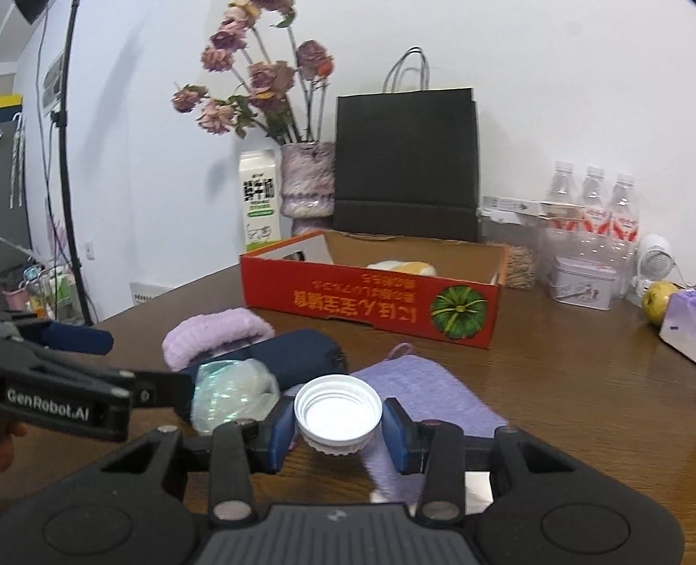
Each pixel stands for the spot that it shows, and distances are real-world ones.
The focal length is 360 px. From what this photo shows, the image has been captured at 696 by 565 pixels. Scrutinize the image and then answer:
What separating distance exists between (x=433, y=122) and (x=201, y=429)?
54.0 cm

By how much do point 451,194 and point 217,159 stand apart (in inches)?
25.56

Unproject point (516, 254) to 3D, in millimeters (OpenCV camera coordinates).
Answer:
(273, -50, 529)

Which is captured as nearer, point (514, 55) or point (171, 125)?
point (514, 55)

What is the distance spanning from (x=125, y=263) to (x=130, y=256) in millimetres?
69

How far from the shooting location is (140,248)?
1144 mm

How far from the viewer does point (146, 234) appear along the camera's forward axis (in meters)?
1.11

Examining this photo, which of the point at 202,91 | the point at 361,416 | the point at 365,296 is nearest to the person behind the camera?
the point at 361,416

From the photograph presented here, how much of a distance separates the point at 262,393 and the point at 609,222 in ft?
2.00

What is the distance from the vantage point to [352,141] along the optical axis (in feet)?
1.98

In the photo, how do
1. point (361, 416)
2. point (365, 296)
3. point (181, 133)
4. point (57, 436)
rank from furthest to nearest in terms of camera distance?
point (181, 133) > point (365, 296) > point (57, 436) > point (361, 416)

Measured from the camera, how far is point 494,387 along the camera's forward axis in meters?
0.28

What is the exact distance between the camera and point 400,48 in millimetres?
608

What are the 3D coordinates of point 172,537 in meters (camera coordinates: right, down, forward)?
(-0.028, 0.040, 0.040)

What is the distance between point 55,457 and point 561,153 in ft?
2.65

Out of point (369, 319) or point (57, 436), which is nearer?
point (57, 436)

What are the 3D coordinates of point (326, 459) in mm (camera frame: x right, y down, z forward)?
(-14, 113, 207)

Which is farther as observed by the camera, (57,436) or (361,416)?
(57,436)

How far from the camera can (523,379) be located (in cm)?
29.1

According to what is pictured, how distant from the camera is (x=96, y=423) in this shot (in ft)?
0.31

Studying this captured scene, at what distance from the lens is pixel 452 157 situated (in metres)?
0.53

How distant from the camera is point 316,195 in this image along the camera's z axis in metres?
0.65

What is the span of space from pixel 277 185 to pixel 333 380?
575 mm
